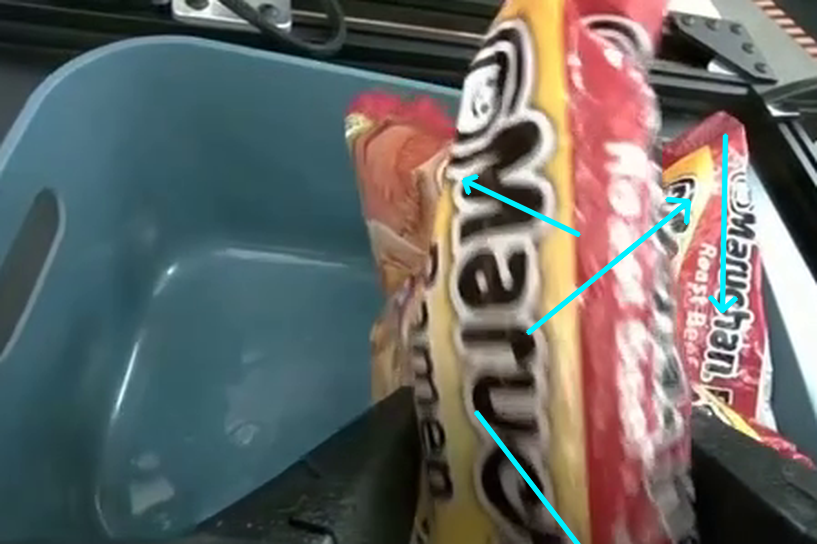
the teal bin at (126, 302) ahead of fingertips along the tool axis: 2.8 inches.
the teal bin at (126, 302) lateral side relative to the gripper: Left.
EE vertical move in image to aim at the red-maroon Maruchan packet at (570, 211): Up.
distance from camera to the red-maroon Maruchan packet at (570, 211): 2.8 inches.
